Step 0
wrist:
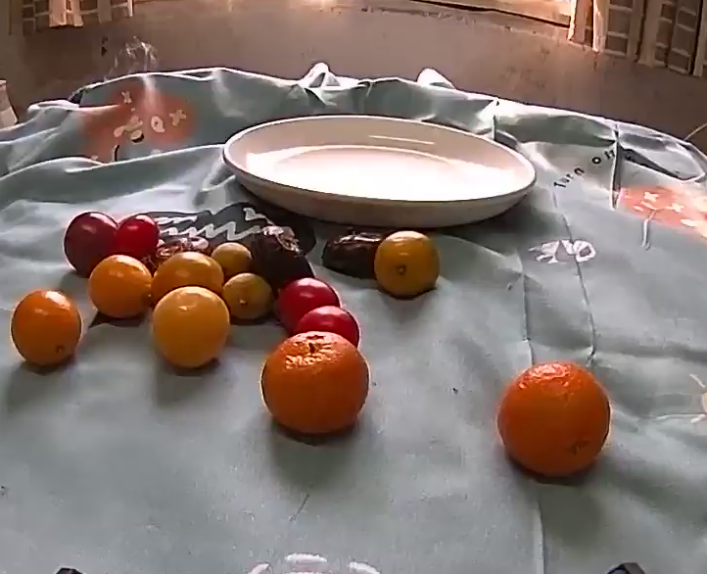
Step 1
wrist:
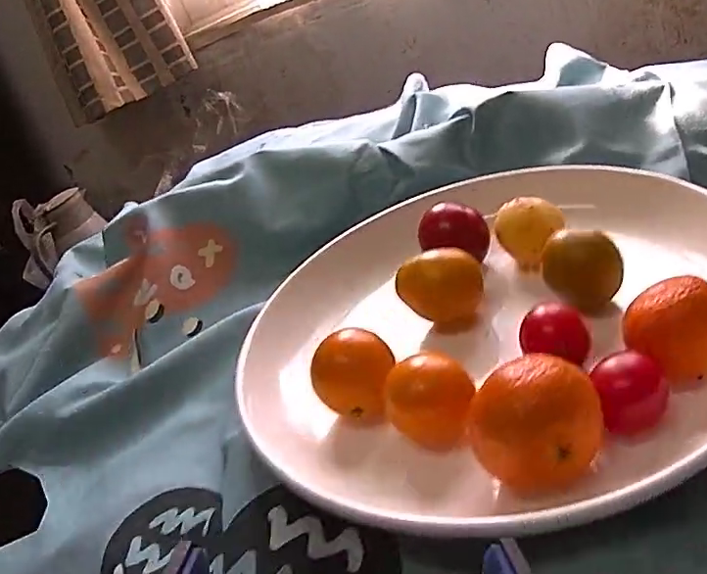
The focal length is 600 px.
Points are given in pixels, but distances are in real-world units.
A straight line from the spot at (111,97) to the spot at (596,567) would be 1162 mm long.
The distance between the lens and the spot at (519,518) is 156 mm.
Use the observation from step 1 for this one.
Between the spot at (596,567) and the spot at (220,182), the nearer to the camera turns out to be the spot at (596,567).
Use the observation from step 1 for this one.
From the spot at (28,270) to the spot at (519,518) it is 1264 mm.
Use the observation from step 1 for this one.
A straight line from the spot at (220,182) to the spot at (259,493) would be 279 mm long.
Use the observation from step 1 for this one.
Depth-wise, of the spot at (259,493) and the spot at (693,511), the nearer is the spot at (693,511).
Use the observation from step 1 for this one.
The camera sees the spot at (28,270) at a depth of 1169 mm.
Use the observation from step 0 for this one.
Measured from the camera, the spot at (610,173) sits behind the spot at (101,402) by 309 mm.
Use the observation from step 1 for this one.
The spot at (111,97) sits 1076 mm from the camera.
